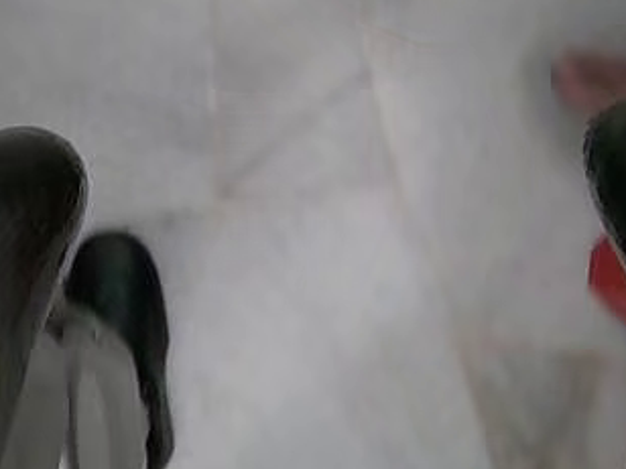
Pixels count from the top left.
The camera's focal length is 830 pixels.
What's the depth to pixel <580, 317>?
Options: 7.1 inches | 53.5 inches | 27.2 inches | 13.9 inches
Answer: 27.2 inches
What's the depth to pixel <281, 88>?
Options: 24.9 inches | 52.7 inches
Answer: 24.9 inches
What's the depth to pixel <594, 161>?
Options: 4.2 inches | 1.2 inches | 2.8 inches | 1.8 inches
Answer: 4.2 inches
